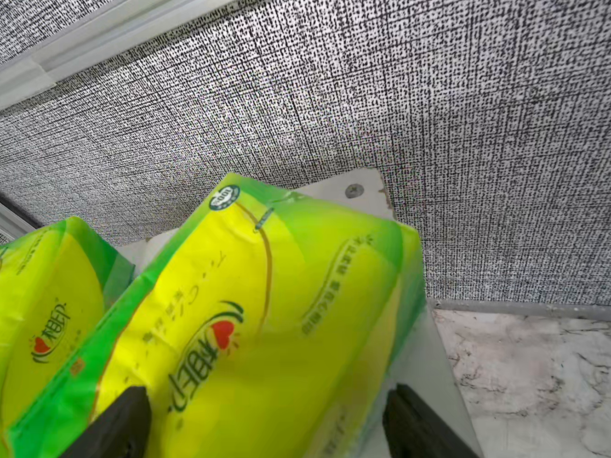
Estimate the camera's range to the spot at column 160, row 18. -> ~9.5in.
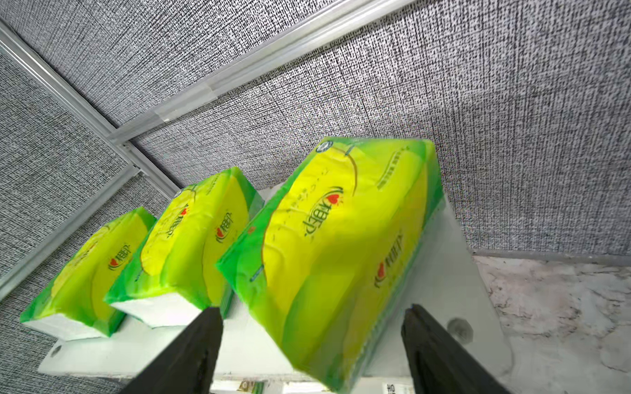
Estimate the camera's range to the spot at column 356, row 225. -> ~4.9in.
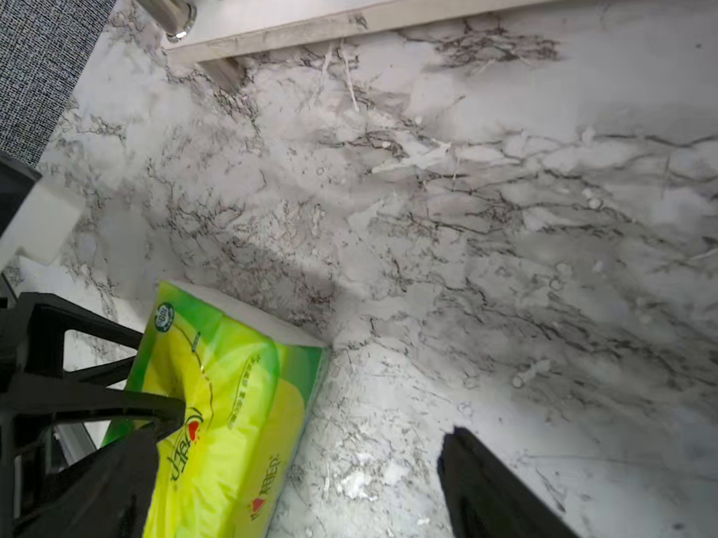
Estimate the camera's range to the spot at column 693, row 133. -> ~7.3in.
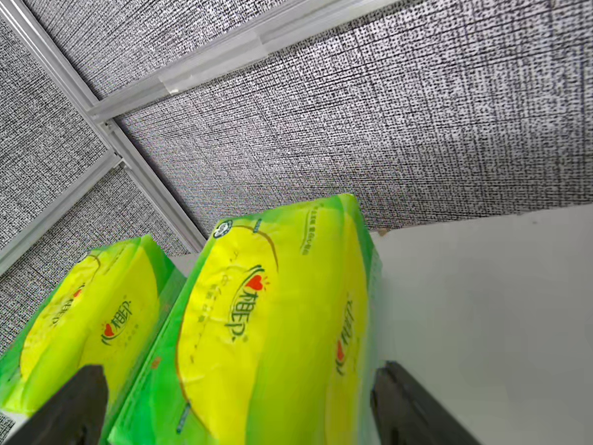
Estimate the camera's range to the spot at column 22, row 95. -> ~20.9in.
